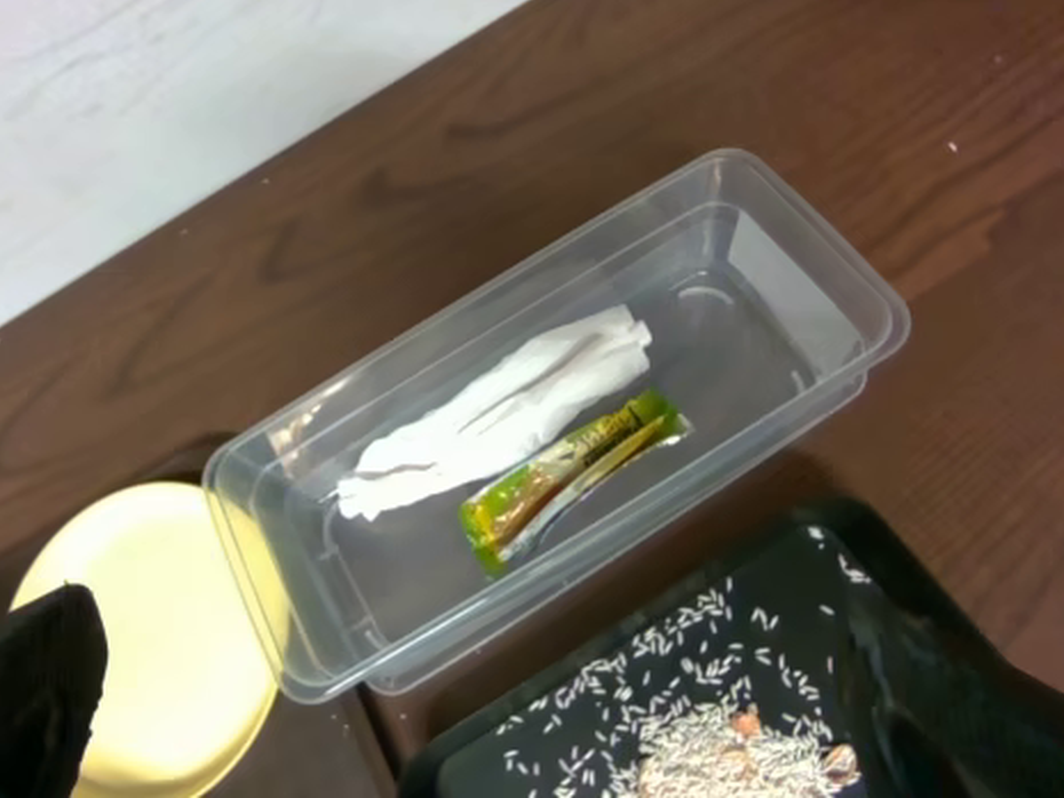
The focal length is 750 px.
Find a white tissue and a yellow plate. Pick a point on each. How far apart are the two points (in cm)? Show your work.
White tissue: at (582, 362), depth: about 42.4 cm
Yellow plate: at (188, 675), depth: about 43.5 cm
Difference across the image: about 29.4 cm
Depth difference = 43.5 - 42.4 = 1.1 cm
Straight-line distance = sqrt(difference across the image^2 + depth difference^2) = sqrt(29.4^2 + 1.1^2) = 29.4 cm
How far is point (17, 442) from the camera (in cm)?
52.4
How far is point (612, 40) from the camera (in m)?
0.539
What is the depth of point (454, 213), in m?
0.513
